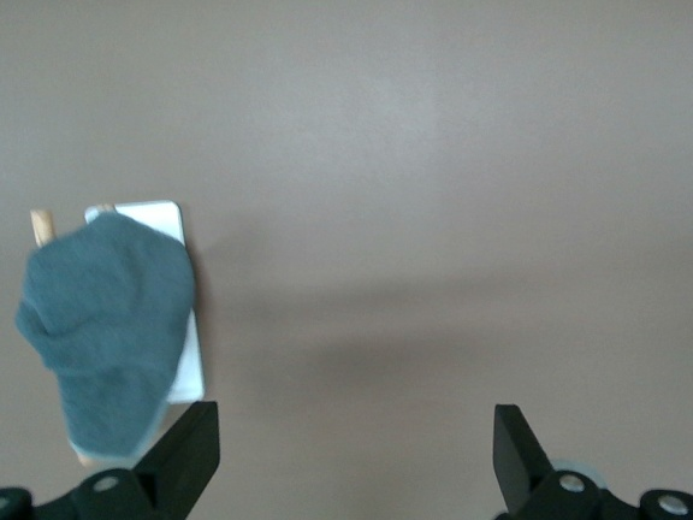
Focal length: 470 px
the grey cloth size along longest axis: 22.5 cm
